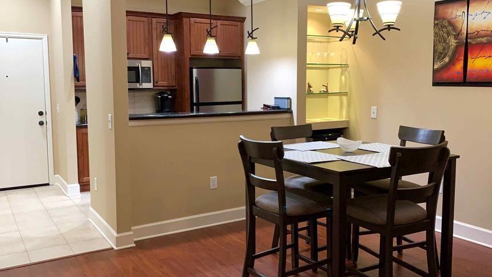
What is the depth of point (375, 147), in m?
3.207
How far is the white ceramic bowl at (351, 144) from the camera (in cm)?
300.6
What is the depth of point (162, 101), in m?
6.199
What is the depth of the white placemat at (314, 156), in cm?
281.4
